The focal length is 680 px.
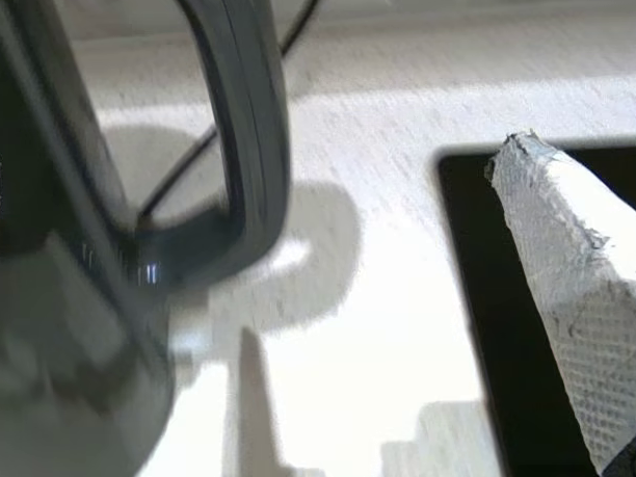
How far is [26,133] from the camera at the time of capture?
0.494 ft

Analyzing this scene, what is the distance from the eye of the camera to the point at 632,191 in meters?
0.375

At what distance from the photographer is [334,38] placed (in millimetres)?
400

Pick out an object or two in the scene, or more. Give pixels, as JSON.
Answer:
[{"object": "big loop handle", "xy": [186, 73]}]

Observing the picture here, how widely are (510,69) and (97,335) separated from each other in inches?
11.91

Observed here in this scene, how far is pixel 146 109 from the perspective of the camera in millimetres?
401

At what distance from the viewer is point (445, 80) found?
1.366 ft

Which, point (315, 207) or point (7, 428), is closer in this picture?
point (7, 428)

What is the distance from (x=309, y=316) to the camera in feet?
1.082

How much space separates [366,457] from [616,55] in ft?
0.907

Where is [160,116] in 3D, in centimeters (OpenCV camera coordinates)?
(-9.6, -7.5, 40.2)

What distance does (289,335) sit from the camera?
1.061ft

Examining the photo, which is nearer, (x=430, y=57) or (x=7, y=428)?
(x=7, y=428)

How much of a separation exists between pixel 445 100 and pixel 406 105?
2.2 cm

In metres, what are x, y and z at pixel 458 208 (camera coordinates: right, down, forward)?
(0.070, -0.017, 0.367)

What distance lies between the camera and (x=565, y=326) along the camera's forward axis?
105 mm

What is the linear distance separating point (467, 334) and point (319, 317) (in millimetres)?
66

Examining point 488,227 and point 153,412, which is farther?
point 488,227
